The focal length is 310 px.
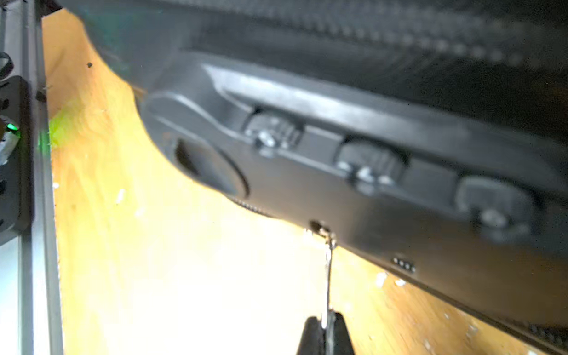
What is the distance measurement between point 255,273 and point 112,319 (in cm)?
9.6

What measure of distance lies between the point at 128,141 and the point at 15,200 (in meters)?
0.09

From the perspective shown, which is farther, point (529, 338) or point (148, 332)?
point (148, 332)

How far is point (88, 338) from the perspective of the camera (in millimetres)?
212

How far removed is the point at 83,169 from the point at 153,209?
0.09 metres

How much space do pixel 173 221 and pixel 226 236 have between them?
0.148 feet

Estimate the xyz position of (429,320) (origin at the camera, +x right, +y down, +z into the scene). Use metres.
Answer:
(0.080, 0.072, 0.167)

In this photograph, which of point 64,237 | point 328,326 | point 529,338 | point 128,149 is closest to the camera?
point 328,326

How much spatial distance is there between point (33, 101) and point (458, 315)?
428 mm

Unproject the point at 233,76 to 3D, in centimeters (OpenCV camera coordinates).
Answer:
(-0.9, -1.7, 5.4)

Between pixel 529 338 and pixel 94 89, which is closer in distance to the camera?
pixel 529 338

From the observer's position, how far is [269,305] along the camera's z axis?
192mm

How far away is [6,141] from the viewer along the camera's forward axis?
0.29 meters

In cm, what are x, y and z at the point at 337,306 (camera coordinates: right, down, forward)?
(3.2, 7.0, 18.2)

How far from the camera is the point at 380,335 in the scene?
0.556 feet

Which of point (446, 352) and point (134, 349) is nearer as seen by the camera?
point (446, 352)

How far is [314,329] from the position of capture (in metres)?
0.09

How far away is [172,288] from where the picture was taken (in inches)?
8.44

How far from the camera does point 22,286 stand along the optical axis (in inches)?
9.50

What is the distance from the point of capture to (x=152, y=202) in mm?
252

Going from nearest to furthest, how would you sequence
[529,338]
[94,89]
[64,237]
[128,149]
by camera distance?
[529,338] → [64,237] → [128,149] → [94,89]

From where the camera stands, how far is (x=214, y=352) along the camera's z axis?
0.19 meters

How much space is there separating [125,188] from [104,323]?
94 millimetres
